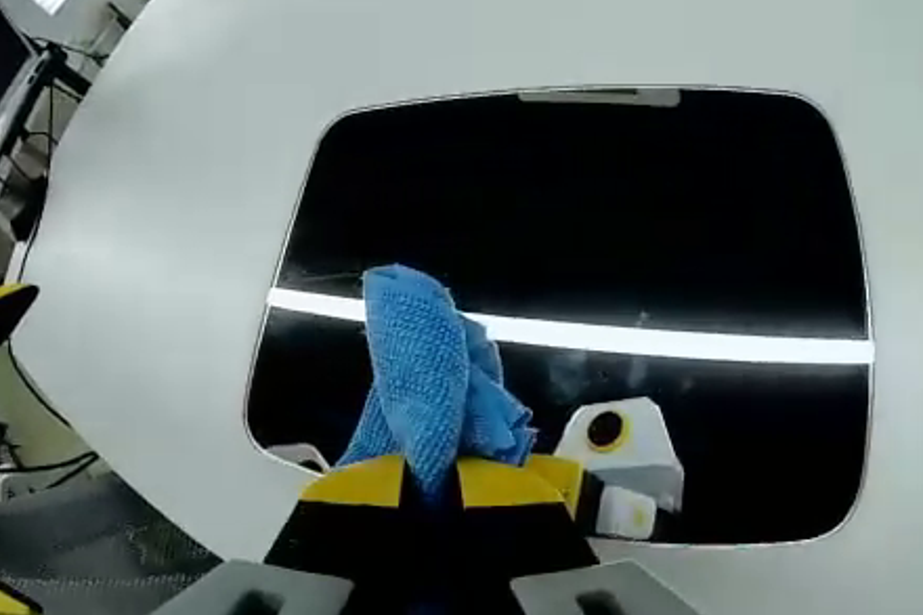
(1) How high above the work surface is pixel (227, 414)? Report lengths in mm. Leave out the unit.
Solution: 0
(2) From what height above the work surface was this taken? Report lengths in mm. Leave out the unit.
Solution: 145
